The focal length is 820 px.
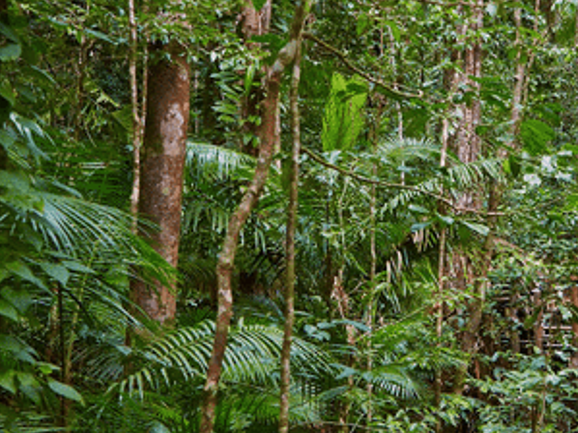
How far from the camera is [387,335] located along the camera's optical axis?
478cm

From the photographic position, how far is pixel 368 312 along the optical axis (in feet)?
16.7

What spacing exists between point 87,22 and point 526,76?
15.0 ft

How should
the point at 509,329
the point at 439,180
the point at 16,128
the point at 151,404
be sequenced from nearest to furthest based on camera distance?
the point at 16,128 < the point at 151,404 < the point at 439,180 < the point at 509,329

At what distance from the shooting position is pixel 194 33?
476 cm

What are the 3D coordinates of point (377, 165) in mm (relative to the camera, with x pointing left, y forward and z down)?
(-575, 5212, -323)

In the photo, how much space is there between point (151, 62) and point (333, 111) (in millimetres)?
1225

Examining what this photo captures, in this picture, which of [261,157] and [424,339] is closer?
[261,157]

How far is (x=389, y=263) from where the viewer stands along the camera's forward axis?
6.36 metres

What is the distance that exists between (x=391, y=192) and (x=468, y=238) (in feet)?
2.67

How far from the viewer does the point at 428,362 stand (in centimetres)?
497

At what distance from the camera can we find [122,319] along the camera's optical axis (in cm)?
425

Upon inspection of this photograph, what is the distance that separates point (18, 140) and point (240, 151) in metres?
4.62

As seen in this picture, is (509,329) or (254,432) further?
(509,329)

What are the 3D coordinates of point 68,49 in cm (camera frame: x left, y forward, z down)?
(187, 747, -142)

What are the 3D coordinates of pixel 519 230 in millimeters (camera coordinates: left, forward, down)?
(-2669, 9218, 165)

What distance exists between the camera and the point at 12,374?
254 centimetres

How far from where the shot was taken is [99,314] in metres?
4.24

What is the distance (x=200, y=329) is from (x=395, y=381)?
4.10 ft

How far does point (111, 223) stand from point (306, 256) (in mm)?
2621

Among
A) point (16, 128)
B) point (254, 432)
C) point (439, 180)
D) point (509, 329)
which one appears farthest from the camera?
point (509, 329)

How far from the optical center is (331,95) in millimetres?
5669

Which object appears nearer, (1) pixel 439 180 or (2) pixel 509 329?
(1) pixel 439 180
